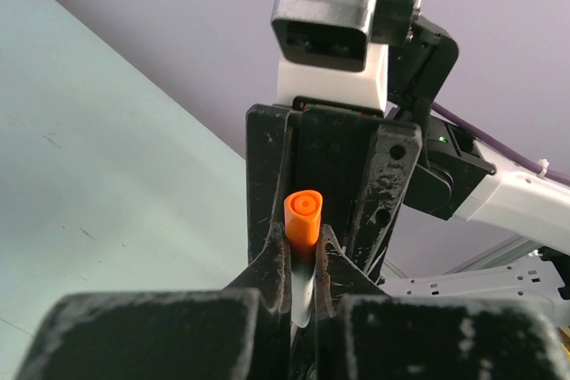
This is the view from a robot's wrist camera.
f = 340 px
How far is the orange cap from where the picture was taken? Reply in plain English. Answer: Roughly 0.112 metres.
